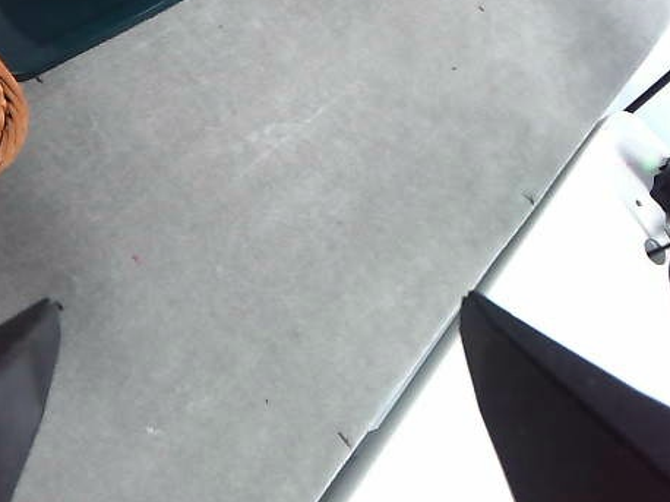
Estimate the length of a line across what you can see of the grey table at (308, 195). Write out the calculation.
Real size ~ 25.5 cm
Opposite edges: (123, 35), (447, 316)
Size in the image = sqrt((447 - 123)**2 + (316 - 35)**2) = 429 px
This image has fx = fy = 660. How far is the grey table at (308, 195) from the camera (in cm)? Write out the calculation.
Distance = focal length * real size / size in the image = 660 * 25.5 / 429 = 39.2 cm
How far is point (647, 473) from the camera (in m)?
0.071
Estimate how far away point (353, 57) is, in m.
0.456
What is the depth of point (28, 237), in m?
0.324
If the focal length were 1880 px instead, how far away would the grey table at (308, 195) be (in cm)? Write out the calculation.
Distance = focal length * real size / size in the image = 1880 * 25.5 / 429 = 111.7 cm
